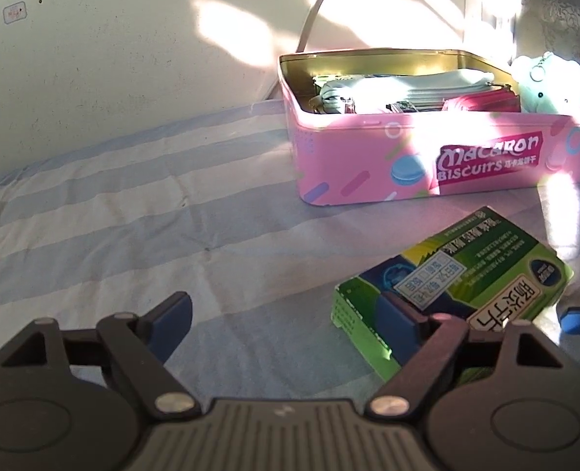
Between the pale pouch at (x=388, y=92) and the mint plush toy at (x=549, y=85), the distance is 17.1 cm.
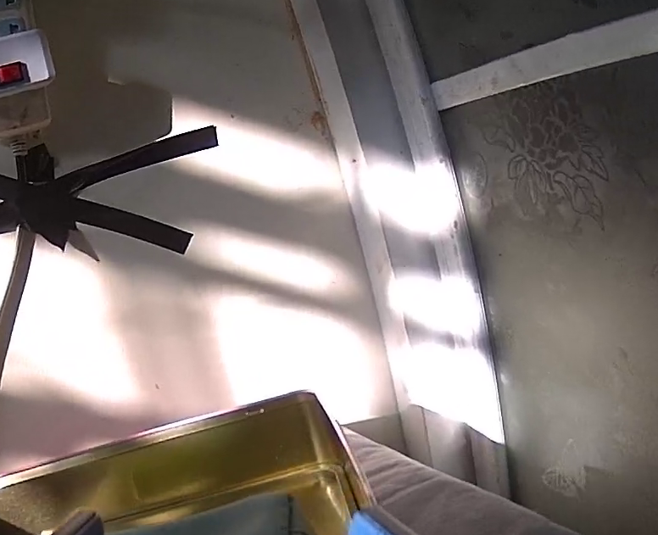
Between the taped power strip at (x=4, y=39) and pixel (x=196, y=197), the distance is 19.9 cm.
